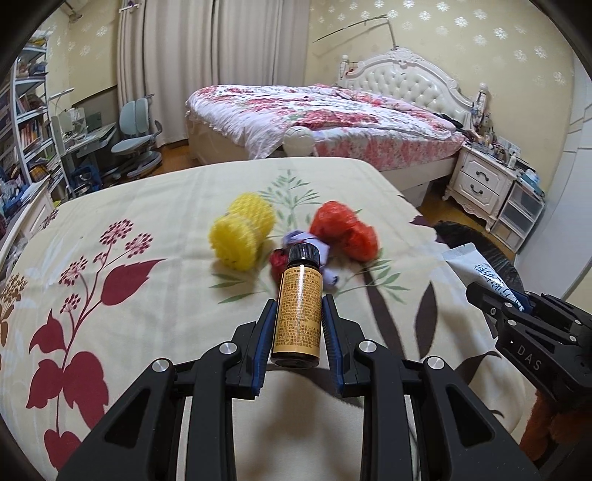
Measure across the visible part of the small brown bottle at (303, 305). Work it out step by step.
Physical span ≈ 2.2 cm
Endpoints: (278, 302), (321, 307)
Span in the image = √((321 - 278)² + (307 - 302)²) = 43 px
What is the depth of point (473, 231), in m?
0.410
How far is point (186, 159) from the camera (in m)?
2.046
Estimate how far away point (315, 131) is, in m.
0.674
